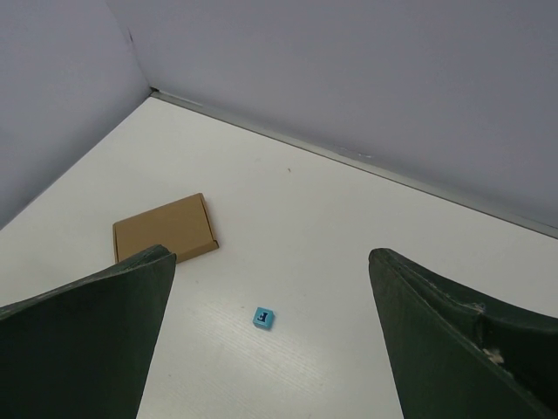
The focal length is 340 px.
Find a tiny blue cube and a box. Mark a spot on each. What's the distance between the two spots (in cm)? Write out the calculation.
Tiny blue cube: at (264, 314), depth ~ 60.5 cm
Box: at (179, 226), depth ~ 71.3 cm
Offset in the image plane ~ 23.5 cm
Depth offset = 71.3 - 60.5 = 10.8 cm
Total distance = sqrt(offset in the image plane**2 + depth offset**2) = sqrt(23.5**2 + 10.8**2) = 25.9 cm
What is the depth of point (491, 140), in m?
0.610
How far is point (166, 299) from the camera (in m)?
0.139
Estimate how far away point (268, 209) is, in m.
0.750
